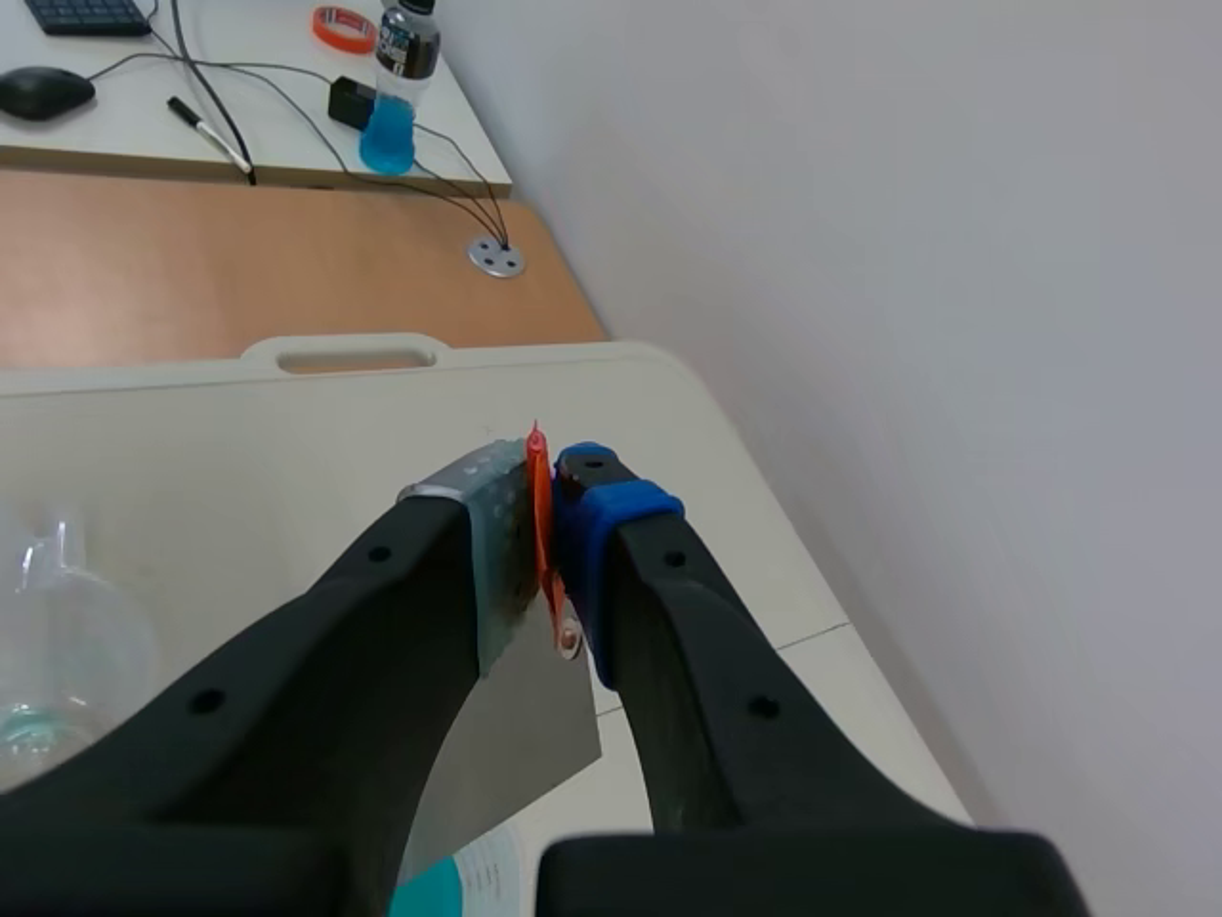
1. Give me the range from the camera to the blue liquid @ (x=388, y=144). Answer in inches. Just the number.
36.9
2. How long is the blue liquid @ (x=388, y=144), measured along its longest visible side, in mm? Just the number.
90
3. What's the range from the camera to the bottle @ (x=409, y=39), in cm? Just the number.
82.7
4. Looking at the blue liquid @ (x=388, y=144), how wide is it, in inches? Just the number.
2.3
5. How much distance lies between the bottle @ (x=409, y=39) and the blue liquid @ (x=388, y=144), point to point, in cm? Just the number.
14.5
